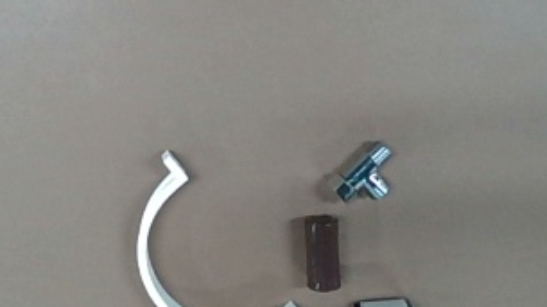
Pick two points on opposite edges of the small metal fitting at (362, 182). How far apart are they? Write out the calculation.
Actual size ≈ 5.8 cm
Opposite edges: (344, 201), (392, 152)
Size in pixels = √((392 − 344)² + (201 − 152)²) = 69 px
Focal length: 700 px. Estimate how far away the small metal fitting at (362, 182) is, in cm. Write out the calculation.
Distance from the camera = focal length × actual size ÷ size in pixels = 700 × 5.8 ÷ 69 = 58.8 cm
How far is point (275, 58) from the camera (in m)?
0.595
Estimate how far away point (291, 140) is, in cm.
60.4
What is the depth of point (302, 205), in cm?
61.2
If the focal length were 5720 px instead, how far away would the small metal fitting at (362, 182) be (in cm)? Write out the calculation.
Distance from the camera = focal length × actual size ÷ size in pixels = 5720 × 5.8 ÷ 69 = 480.8 cm
